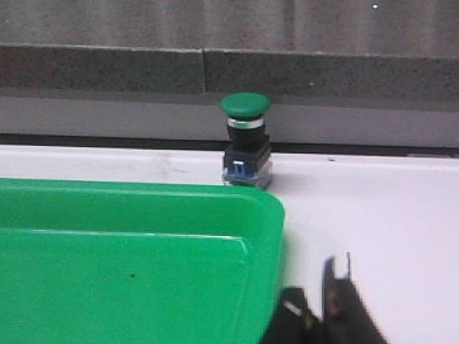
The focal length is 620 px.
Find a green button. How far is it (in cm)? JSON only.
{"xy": [246, 138], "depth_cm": 46.9}
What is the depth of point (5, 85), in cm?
53.2
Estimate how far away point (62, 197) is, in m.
0.434
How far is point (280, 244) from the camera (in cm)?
39.2
